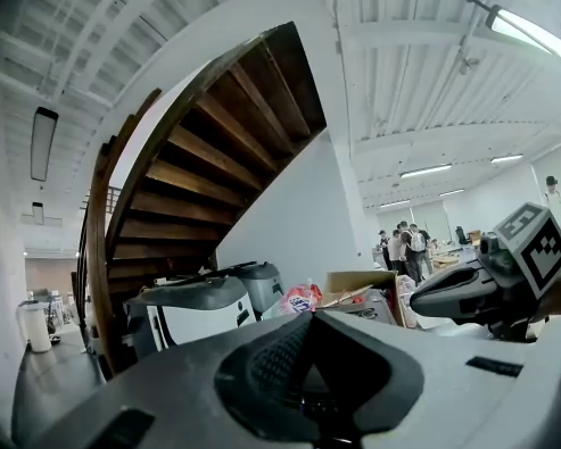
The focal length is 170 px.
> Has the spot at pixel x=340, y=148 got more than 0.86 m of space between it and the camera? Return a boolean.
True
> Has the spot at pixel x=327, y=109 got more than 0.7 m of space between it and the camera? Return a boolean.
True
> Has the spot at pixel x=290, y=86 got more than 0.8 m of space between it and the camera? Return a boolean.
True
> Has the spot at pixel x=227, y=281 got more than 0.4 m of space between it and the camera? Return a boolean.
True
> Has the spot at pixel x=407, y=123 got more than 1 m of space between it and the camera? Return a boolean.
True
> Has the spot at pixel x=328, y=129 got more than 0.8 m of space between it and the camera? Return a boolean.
True
